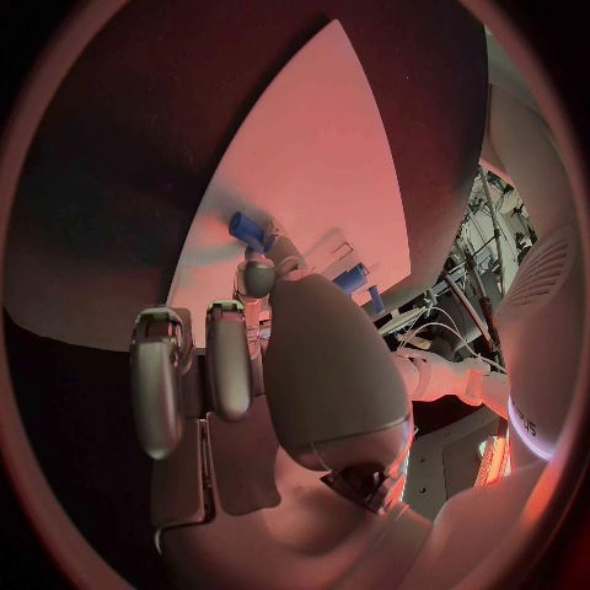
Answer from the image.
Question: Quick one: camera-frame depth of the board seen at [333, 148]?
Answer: 0.088 m

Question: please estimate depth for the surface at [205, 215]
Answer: 0.100 m

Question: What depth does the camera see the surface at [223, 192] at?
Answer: 0.091 m

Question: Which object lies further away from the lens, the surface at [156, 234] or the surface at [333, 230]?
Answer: the surface at [333, 230]

